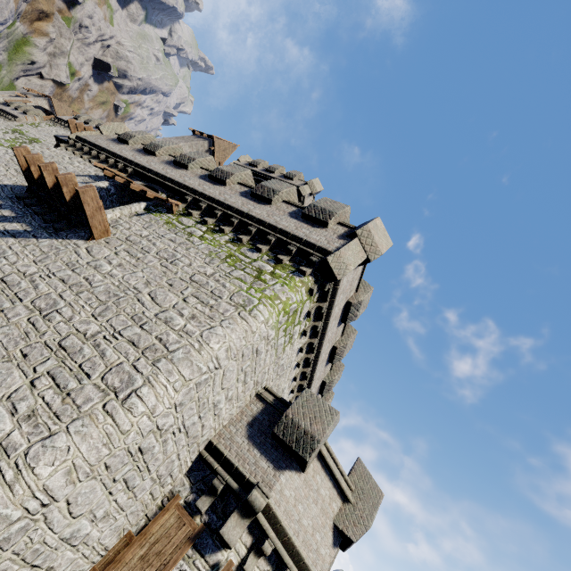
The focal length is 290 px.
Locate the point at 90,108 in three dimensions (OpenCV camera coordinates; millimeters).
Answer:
(-53302, -48423, 78062)

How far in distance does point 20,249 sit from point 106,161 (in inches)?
363

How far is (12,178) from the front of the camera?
44.3 feet

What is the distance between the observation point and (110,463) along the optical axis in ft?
18.0

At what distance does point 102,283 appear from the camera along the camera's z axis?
834 centimetres

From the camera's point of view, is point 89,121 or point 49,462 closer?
point 49,462

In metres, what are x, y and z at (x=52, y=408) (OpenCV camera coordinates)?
(-4.42, 2.32, 5.41)

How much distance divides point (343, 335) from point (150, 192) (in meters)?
11.8

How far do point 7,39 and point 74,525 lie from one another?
79.1 meters

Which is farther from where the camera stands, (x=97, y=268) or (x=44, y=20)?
(x=44, y=20)

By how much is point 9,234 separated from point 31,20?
75204 millimetres

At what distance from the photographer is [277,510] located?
7816 millimetres

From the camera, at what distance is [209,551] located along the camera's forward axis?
23.4ft

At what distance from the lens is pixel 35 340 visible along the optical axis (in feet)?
21.5

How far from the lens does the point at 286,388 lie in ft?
41.8

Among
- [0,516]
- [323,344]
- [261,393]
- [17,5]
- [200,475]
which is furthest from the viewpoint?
[17,5]

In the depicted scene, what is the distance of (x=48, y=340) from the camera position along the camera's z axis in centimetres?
659

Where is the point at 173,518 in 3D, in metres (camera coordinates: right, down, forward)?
(-2.94, 6.12, 7.49)

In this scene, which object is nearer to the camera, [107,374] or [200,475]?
[107,374]

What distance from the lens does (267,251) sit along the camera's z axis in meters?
10.7

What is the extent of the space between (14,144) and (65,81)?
52820 mm

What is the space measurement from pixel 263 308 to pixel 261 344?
112 cm

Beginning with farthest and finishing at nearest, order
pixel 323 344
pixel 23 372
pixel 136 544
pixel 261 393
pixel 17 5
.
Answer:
1. pixel 17 5
2. pixel 323 344
3. pixel 261 393
4. pixel 136 544
5. pixel 23 372
